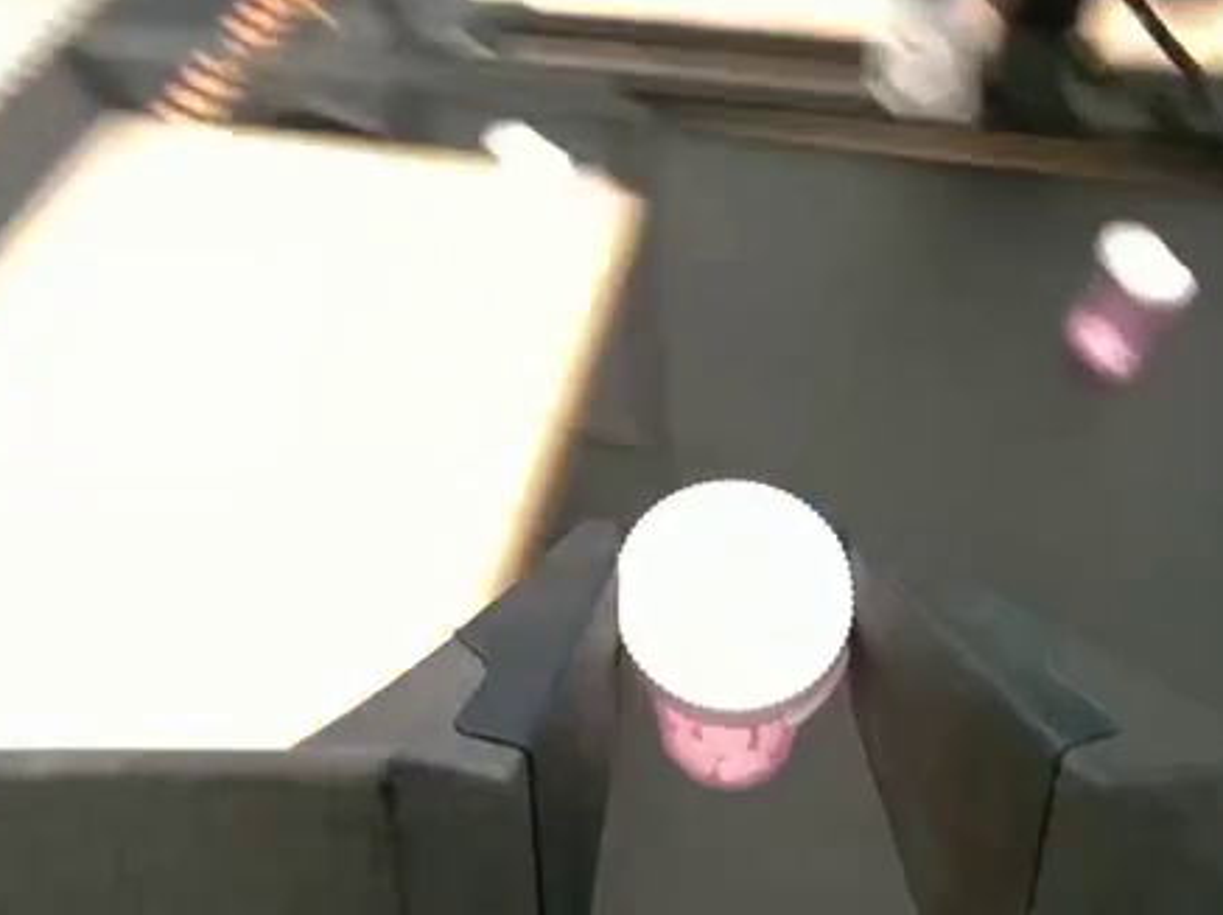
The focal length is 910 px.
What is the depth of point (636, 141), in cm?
54.3
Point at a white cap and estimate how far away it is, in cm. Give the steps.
Position in the image: (731, 563)
Edges: (736, 482), (736, 712)
Size in the image = 712 − 482 = 230 px
Actual size ≈ 2.7 cm
Depth = focal length × actual size / size in the image = 910 × 2.7 / 230 = 10.7 cm
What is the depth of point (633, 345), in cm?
45.7
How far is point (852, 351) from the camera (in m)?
0.447
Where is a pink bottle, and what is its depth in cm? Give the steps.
Position in the image: (1143, 286)
Edges: (1079, 356), (1163, 241)
Size in the image = √((1163 − 1079)² + (356 − 241)²) = 142 px
Actual size ≈ 6.5 cm
Depth = focal length × actual size / size in the image = 910 × 6.5 / 142 = 41.7 cm
